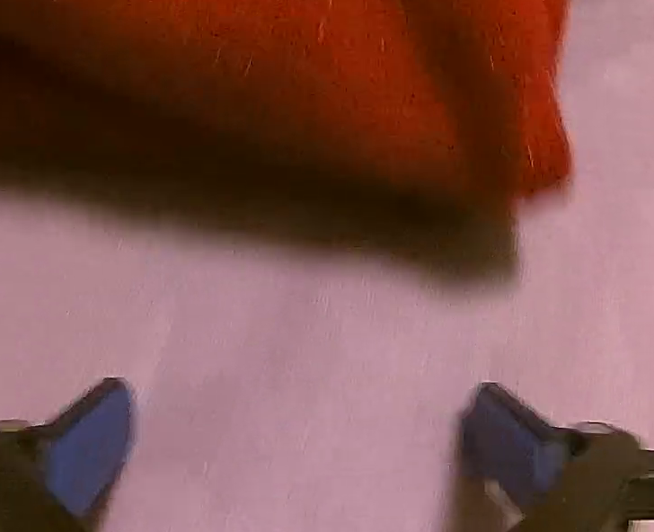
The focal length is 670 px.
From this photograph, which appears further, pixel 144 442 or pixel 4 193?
pixel 4 193

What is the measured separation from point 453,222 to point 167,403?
9.3cm

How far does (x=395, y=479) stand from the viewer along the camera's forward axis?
149mm

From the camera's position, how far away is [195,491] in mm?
143

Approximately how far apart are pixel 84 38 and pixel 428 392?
11.9 cm

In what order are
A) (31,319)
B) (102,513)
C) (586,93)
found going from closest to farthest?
(102,513) → (31,319) → (586,93)

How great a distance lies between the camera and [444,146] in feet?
0.510

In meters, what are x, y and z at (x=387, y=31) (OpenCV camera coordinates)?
(0.015, -0.055, 0.152)

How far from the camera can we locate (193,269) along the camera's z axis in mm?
173

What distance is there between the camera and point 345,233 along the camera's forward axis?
18.3 centimetres

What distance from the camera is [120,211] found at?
0.179m

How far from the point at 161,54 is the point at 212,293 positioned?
0.202ft

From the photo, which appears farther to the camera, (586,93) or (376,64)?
(586,93)

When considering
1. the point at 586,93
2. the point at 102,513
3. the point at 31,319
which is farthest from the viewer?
the point at 586,93

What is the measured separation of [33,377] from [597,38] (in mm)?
241

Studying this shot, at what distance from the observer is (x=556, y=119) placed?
0.491 ft

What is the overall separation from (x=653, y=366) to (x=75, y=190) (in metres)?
0.172

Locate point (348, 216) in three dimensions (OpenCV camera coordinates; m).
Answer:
(0.006, -0.014, 0.186)

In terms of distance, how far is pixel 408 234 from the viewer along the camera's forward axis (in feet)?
0.608

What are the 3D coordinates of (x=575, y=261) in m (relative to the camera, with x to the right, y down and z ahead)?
(0.073, -0.001, 0.188)

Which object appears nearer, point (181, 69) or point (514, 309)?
point (181, 69)

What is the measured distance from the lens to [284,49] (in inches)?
5.77

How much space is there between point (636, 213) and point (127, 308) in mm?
158
